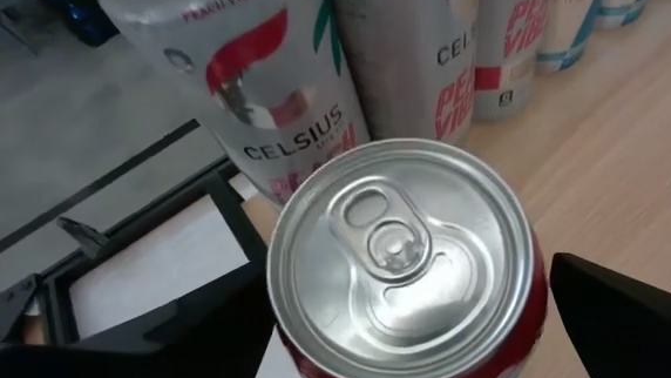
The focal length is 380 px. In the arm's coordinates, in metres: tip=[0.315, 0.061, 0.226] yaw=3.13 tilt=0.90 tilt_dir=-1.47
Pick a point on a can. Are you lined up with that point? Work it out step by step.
Can: at (407, 285)
Spot straight below the gripper: (413, 268)
Error right in the image ≈ 0.000 m
Error up in the image ≈ -0.016 m
Image right, in the arm's axes = (cos(yaw), sin(yaw)) = (cos(3.13), sin(3.13)) = (-1.000, 0.012)
Image up, in the arm's axes = (-sin(yaw), cos(yaw)) = (-0.012, -1.000)
Move = error right · image right + error up · image up = 0.000 · (-1.000, 0.012) + (-0.016) · (-0.012, -1.000) = (0.000, 0.016) m
Goal = tip + move = (0.315, 0.061) + (0.000, 0.016) = (0.315, 0.077) m
Distance to move = √(0.000² + 0.016²) = 0.016 m
Lined up (within 0.02 m)? 0.016 < 0.02, so yes
